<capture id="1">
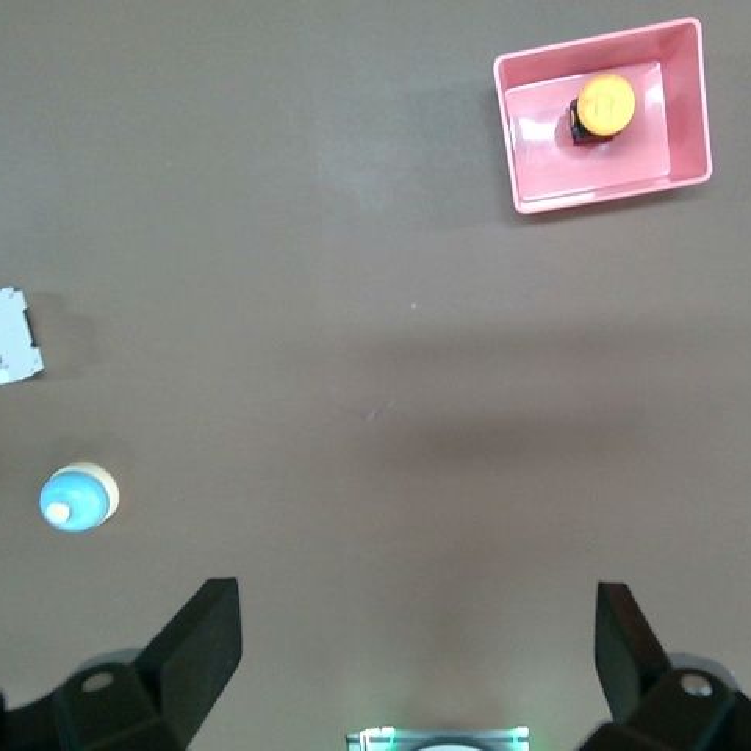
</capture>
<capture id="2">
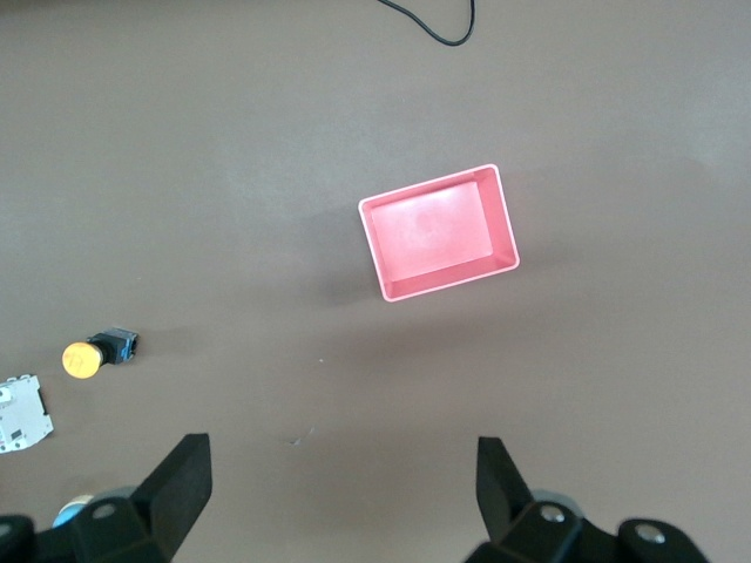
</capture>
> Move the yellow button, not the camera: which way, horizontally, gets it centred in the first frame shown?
left
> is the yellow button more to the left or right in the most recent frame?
left
